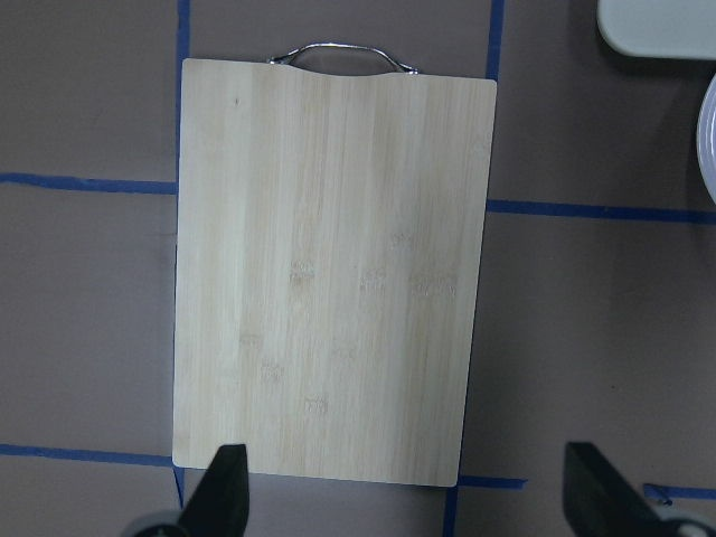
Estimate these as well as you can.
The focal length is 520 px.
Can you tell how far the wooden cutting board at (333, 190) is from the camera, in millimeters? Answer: 409 millimeters
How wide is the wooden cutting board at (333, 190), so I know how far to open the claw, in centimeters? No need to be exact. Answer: 24 centimeters
